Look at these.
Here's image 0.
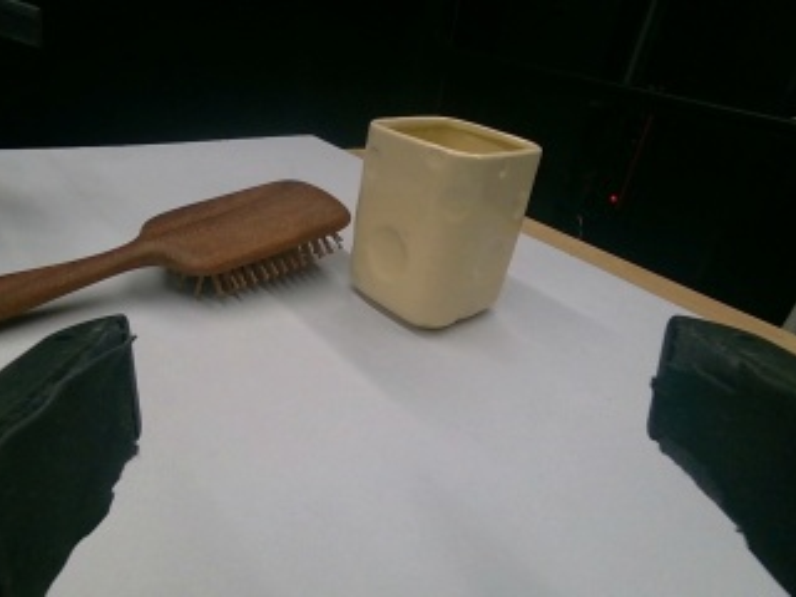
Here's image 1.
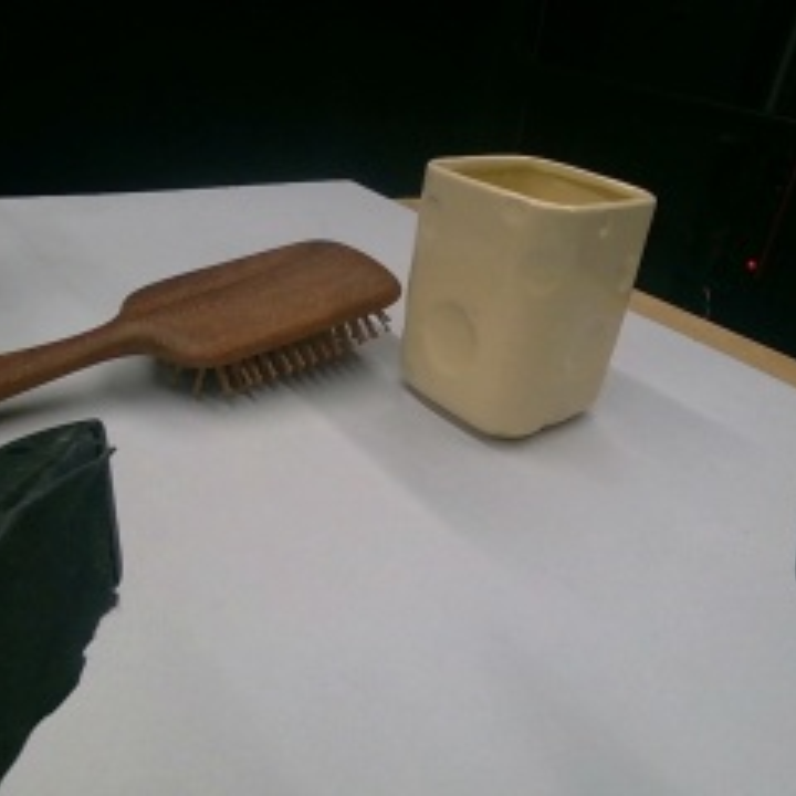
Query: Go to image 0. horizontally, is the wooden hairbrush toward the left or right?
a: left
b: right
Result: a
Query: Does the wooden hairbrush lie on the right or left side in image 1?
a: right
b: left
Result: b
